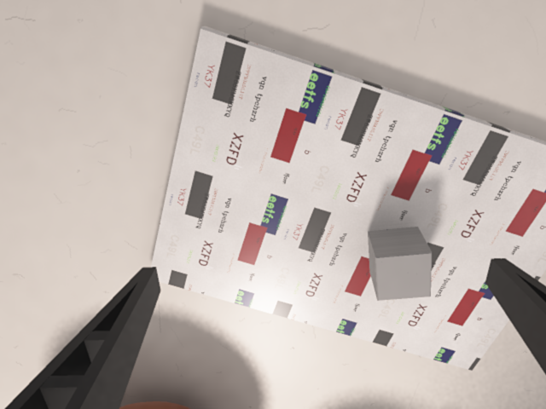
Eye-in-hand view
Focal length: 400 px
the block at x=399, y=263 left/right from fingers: 5 cm right
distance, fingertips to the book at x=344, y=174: 11 cm
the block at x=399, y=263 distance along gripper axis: 8 cm
